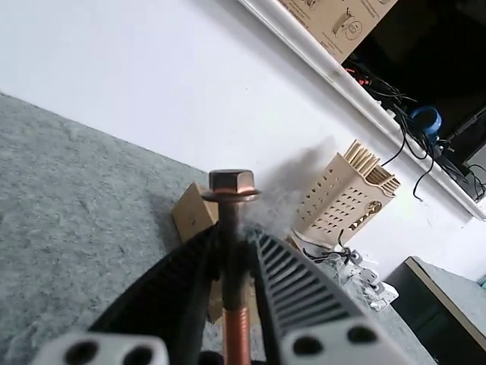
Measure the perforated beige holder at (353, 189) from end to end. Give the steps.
True size ≈ 18.4 cm
Edges: (302, 238), (378, 162)
Size in the image = √((378 − 302)² + (238 − 162)²) = 107 px
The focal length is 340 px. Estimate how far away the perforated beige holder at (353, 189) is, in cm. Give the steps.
Distance from the camera = focal length × true size / size in the image = 340 × 18.4 / 107 = 58.5 cm
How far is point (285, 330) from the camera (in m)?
0.084
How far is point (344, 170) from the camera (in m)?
0.564
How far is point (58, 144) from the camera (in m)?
0.367
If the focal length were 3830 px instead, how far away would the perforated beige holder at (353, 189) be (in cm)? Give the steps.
Distance from the camera = focal length × true size / size in the image = 3830 × 18.4 / 107 = 658.6 cm
